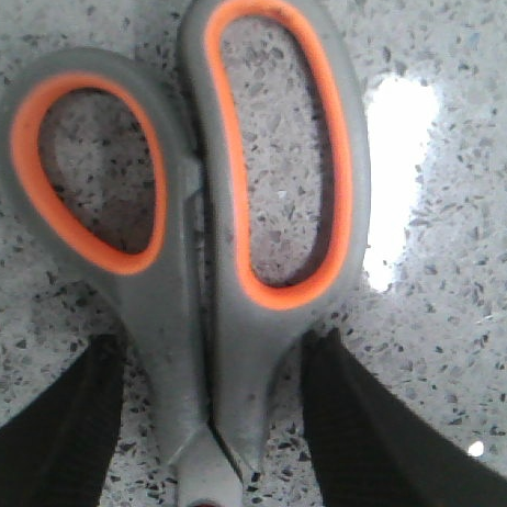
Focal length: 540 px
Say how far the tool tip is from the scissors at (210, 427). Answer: 14mm
